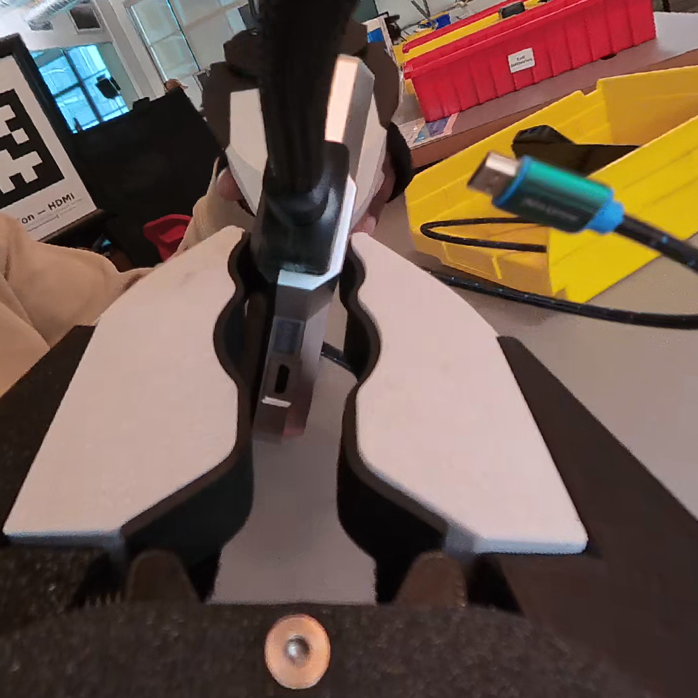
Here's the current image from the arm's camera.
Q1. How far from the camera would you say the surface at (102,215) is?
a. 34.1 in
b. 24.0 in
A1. a

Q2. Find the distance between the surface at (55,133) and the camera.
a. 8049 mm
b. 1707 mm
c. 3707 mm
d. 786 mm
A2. d

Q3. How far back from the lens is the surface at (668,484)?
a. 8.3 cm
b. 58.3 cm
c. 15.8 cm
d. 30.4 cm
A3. d

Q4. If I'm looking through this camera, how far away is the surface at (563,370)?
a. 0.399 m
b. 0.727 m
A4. a

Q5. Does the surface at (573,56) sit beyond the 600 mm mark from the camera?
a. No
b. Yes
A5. b

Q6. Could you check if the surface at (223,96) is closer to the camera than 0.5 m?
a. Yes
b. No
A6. a

